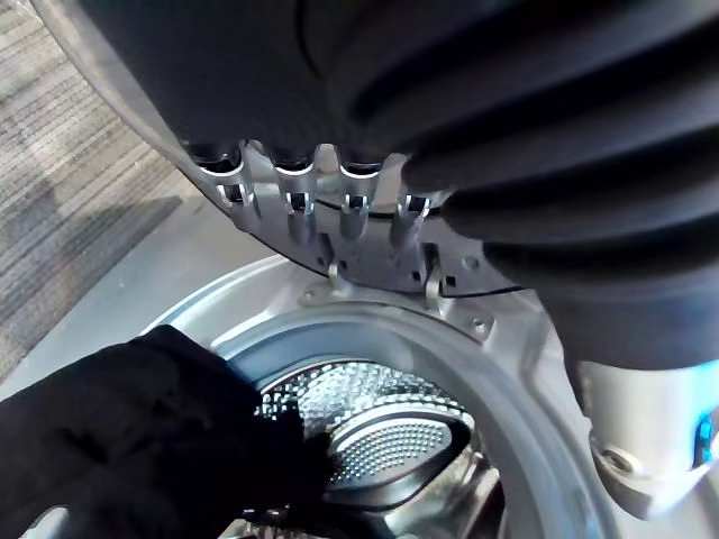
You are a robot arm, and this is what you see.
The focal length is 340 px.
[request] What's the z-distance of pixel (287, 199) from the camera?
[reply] Depth: 16 centimeters.
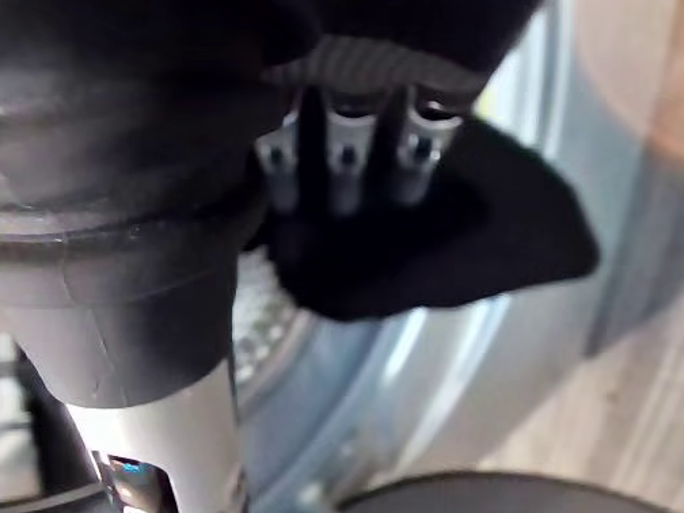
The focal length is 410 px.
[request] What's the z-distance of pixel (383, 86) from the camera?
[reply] Depth: 10 centimeters.
